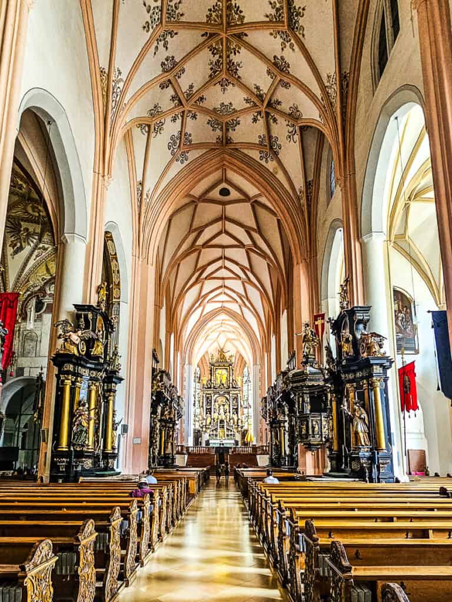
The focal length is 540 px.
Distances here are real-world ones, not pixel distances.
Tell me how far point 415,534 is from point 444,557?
83 cm

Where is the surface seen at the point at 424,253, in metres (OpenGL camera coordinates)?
(7.41, 1.79, -20.31)

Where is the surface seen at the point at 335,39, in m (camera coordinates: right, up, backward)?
(2.73, 6.50, -13.54)

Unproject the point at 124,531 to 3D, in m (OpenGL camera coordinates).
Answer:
(-1.09, -2.48, -5.86)

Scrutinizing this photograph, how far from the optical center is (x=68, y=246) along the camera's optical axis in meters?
12.6

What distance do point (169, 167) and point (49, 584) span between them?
17.4 metres

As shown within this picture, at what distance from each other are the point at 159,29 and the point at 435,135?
9.88 meters

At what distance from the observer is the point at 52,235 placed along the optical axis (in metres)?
19.6

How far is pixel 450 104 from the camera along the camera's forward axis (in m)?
7.18

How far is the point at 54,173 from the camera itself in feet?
42.7

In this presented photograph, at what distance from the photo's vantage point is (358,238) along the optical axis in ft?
42.4

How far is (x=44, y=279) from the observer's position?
21.4 meters

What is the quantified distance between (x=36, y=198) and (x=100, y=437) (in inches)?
321

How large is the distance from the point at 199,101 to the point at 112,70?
480 cm

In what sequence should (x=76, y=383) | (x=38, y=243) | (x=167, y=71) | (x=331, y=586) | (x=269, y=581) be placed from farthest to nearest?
(x=38, y=243)
(x=167, y=71)
(x=76, y=383)
(x=269, y=581)
(x=331, y=586)

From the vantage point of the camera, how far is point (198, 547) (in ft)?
26.3

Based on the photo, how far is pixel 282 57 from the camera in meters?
15.3

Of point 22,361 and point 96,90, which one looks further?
point 22,361

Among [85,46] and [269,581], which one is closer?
[269,581]

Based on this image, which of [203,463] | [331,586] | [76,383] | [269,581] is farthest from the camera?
[203,463]

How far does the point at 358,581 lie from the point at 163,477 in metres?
11.5

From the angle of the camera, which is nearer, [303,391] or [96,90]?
[96,90]

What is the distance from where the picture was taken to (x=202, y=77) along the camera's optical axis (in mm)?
17078
